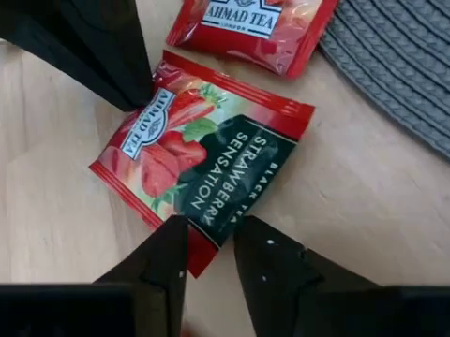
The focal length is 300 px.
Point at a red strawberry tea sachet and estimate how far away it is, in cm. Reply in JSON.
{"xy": [190, 162], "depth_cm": 10.7}
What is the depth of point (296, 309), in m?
0.06
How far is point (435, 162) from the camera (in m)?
0.08
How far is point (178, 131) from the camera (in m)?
0.11
